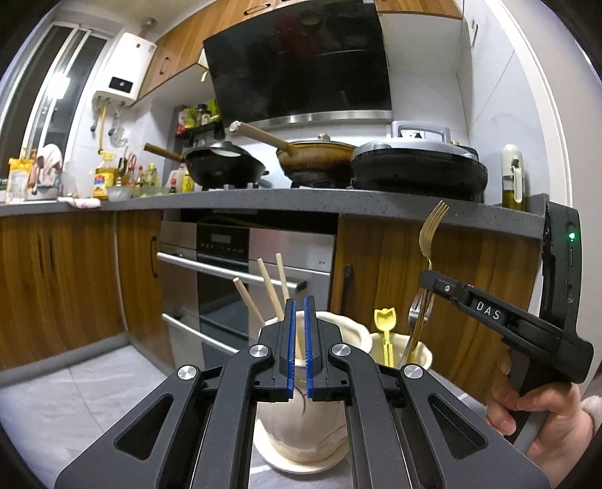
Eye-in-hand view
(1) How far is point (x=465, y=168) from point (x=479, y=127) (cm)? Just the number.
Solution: 58.9
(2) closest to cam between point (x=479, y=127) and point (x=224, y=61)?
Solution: point (x=479, y=127)
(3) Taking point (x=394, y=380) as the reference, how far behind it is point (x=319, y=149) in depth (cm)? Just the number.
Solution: 56.6
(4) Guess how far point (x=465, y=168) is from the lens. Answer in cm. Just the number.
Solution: 30.0
